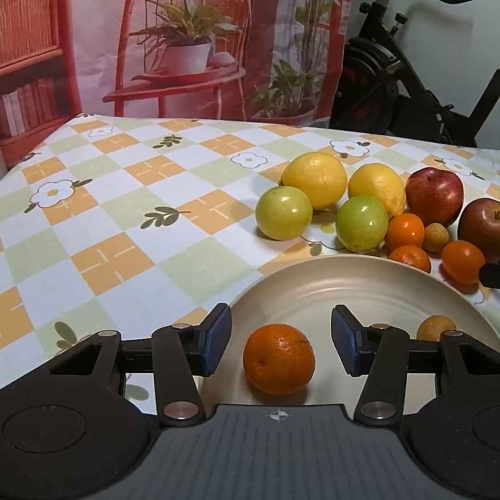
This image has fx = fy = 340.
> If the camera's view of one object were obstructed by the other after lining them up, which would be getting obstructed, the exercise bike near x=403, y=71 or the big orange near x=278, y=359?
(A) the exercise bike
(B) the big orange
A
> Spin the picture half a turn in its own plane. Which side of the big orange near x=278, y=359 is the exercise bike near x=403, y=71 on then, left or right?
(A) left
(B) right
A
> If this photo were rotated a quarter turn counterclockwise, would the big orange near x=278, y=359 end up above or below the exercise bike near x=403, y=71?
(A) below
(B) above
A
